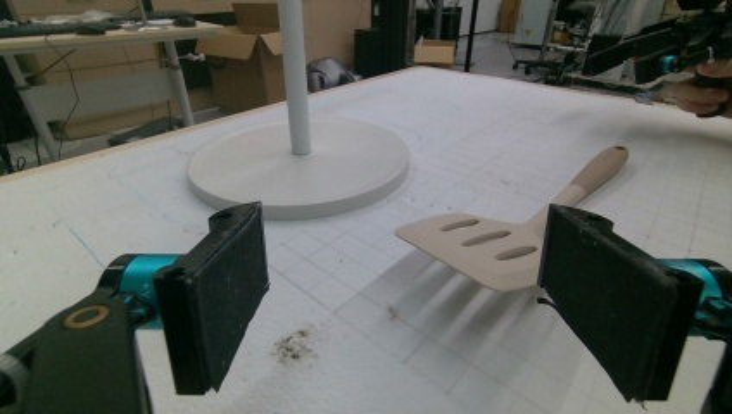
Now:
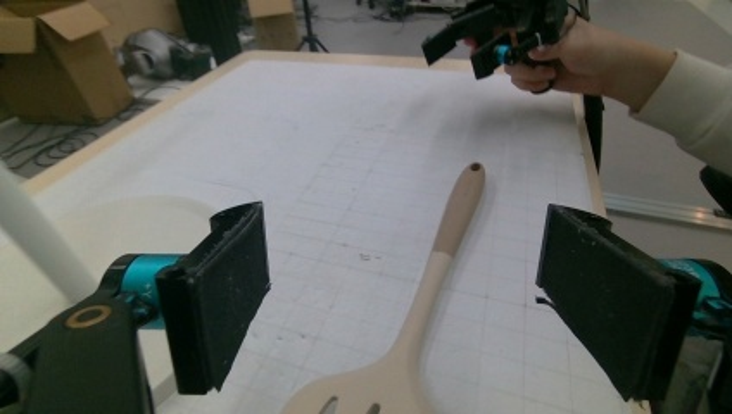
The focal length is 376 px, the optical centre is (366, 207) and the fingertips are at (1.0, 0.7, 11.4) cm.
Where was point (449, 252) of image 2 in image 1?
[584, 190]
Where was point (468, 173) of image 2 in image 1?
[612, 150]
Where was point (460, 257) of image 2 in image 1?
[591, 199]
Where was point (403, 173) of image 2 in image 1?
[548, 147]
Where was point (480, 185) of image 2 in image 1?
[622, 160]
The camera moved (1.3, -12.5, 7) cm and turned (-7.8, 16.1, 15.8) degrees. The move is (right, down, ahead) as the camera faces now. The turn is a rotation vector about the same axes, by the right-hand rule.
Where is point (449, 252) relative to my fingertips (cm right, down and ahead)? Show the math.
In image 1: (584, 190)
Lens distortion: small
With the camera's turn undone = (584, 190) rotated by (7.8, -16.1, -15.8) degrees = (446, 103)
Disparity in y = 103 - 252 = -149 px
Pixels from centre = 103 - 207 = -104 px
Depth = (focal length * move down - pixels from centre * move ahead) / disparity = (376 * (-12.5) - (-104) * 7) / (-149) = (-4700 - (-728)) / (-149) = -3972 / (-149) = 26.7 cm
Right of the camera = (x - centre x) * depth / focal length = (449 - 366) * 26.7 / 376 = 5.9 cm
Down from the camera = (y - centre y) * depth / focal length = (252 - 207) * 26.7 / 376 = 3.2 cm
From the fingertips = (right, down, depth) - fingertips = (5.9, 3.2, 26.7) - (1.0, 0.7, 11.4) = (4.9, 2.5, 15.3) cm
If I closed now, would that point be between the fingertips? no
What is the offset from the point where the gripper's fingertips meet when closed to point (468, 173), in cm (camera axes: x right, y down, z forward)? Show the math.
In image 1: (612, 150)
Lens distortion: small
With the camera's turn undone = (612, 150) rotated by (7.8, -16.1, -15.8) degrees = (461, 60)
Disparity in y = 60 - 173 = -113 px
Pixels from centre = 60 - 207 = -147 px
Depth = (focal length * move down - pixels from centre * move ahead) / disparity = (376 * (-12.5) - (-147) * 7) / (-113) = (-4700 - (-1029)) / (-113) = -3671 / (-113) = 32.5 cm
Right of the camera = (x - centre x) * depth / focal length = (468 - 366) * 32.5 / 376 = 8.8 cm
Down from the camera = (y - centre y) * depth / focal length = (173 - 207) * 32.5 / 376 = -2.9 cm
From the fingertips = (right, down, depth) - fingertips = (8.8, -2.9, 32.5) - (1.0, 0.7, 11.4) = (7.8, -3.6, 21.1) cm
If I closed now, would that point be between the fingertips? no
